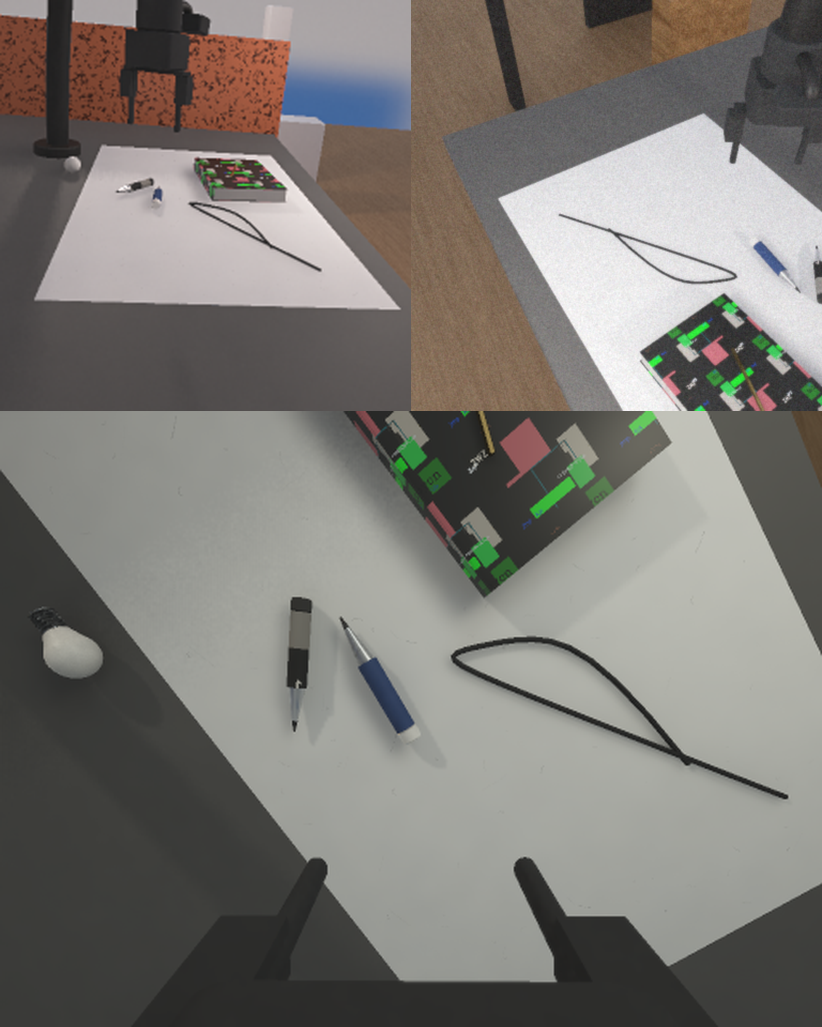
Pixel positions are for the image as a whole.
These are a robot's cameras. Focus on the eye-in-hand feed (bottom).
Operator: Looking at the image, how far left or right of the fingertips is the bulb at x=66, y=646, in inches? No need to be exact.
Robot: Left: 8 inches
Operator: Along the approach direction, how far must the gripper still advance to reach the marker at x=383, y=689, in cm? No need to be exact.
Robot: ~11 centimetres
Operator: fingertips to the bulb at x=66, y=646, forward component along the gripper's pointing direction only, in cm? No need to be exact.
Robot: ~9 centimetres
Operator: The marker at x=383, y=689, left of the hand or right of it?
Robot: Left
